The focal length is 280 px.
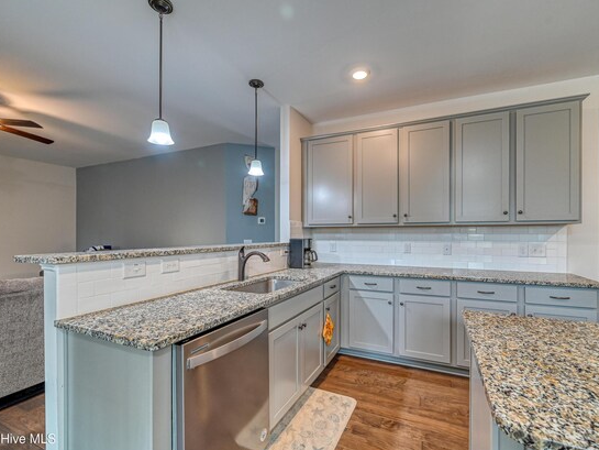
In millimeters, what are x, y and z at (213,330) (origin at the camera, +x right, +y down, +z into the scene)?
(-375, 467, 1255)

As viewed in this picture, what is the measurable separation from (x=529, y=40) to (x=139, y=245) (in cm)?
589

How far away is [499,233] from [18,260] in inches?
141

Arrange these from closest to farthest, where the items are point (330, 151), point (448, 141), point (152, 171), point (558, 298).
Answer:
1. point (558, 298)
2. point (448, 141)
3. point (330, 151)
4. point (152, 171)

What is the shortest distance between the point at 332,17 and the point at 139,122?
9.66ft

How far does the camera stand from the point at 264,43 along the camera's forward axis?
82.1 inches

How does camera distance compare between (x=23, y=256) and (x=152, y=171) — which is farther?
(x=152, y=171)

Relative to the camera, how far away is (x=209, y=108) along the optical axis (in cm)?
322

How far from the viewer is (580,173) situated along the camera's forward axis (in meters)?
2.21

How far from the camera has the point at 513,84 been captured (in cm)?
256

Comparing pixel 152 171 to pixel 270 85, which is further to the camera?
pixel 152 171

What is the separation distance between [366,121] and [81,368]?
3.31 m

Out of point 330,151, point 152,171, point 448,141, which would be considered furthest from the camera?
point 152,171

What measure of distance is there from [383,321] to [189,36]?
2.82 meters

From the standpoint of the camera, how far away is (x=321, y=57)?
225 centimetres

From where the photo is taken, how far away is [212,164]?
4507mm

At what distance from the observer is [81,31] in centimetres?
202

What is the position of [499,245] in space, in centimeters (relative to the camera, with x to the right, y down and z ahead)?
(199, 21, 272)

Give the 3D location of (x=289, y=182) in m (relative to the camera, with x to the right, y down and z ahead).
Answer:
(-0.10, -0.47, 3.11)

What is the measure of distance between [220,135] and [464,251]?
11.5 feet

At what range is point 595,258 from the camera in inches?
93.9

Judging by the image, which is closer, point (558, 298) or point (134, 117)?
point (558, 298)

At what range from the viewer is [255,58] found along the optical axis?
2282 millimetres
